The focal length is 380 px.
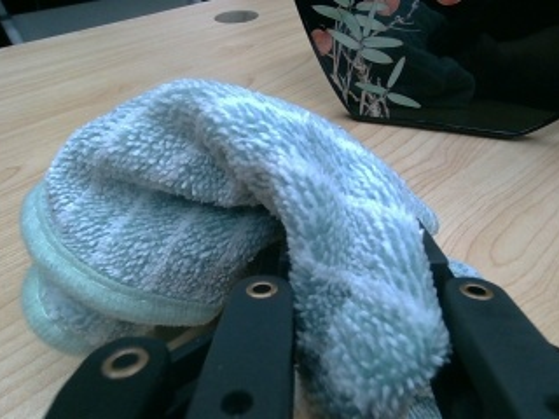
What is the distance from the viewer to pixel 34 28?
145.5 cm

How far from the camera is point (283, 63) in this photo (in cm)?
31.9

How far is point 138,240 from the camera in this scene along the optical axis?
92 millimetres

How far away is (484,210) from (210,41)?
30.3 cm

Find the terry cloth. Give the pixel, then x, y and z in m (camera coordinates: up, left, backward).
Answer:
(201,175), at (0.008, 0.017, -0.087)

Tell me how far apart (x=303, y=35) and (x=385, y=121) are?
0.179 meters

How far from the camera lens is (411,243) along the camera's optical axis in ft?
0.245

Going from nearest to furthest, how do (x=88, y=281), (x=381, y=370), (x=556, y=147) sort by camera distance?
(x=381, y=370), (x=88, y=281), (x=556, y=147)

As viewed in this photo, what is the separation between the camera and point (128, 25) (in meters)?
0.423

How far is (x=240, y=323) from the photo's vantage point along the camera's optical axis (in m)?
0.065

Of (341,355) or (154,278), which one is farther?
(154,278)

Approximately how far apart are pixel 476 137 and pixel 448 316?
7.38 inches

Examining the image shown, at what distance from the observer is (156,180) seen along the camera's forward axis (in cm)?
8.8

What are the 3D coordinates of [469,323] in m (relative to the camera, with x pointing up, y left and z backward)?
(-0.019, -0.032, -0.061)

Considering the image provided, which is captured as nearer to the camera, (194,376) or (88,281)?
(194,376)

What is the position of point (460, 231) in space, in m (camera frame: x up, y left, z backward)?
(-0.010, -0.082, -0.165)

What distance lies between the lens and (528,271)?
0.477ft

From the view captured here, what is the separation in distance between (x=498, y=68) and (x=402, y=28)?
56 mm
